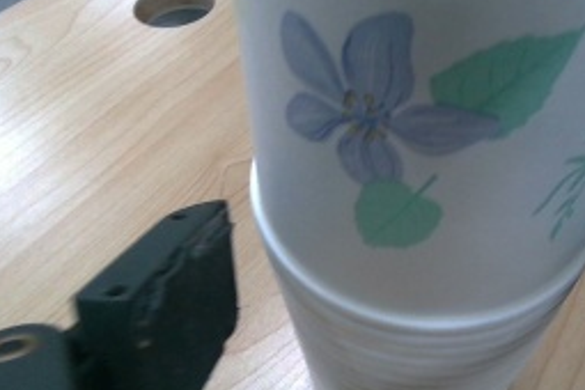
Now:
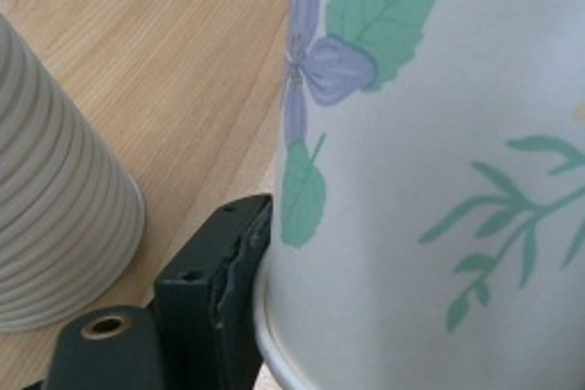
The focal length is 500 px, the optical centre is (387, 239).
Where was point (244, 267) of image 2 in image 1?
on the gripper
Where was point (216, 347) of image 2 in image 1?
on the gripper
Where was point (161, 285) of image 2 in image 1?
on the gripper
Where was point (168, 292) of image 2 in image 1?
on the gripper
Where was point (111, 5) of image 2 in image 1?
hidden
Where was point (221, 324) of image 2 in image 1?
on the gripper
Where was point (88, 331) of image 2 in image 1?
on the gripper
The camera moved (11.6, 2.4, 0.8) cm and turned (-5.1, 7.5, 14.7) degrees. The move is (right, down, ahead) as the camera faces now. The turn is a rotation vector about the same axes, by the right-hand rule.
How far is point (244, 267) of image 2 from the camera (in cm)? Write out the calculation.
Same point in image 1: it moves with the camera, so can't triangulate
Depth by eye ≈ 8.4 cm
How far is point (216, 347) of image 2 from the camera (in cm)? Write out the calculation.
Same point in image 1: it moves with the camera, so can't triangulate
Depth by eye ≈ 7.5 cm
